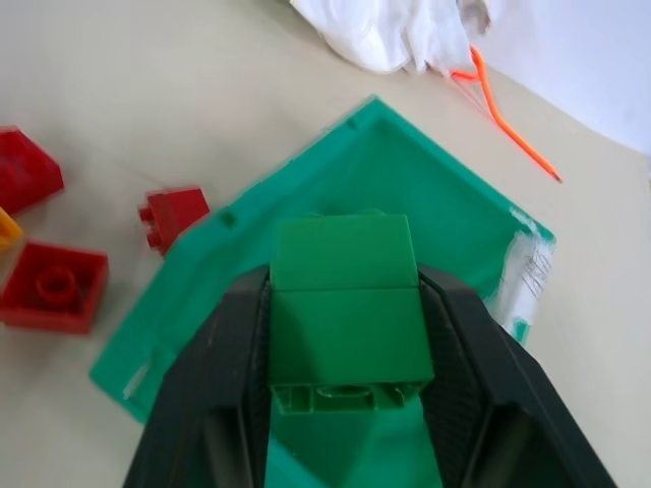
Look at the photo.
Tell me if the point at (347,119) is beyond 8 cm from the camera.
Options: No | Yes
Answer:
Yes
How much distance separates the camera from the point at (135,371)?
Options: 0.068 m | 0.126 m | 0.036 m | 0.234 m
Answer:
0.126 m
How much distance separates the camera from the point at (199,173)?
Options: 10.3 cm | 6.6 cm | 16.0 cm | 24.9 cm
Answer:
24.9 cm
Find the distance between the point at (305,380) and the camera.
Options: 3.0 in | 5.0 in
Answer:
3.0 in
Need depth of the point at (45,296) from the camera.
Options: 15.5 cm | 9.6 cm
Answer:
15.5 cm
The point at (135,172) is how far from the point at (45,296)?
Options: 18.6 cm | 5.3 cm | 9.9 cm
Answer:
9.9 cm
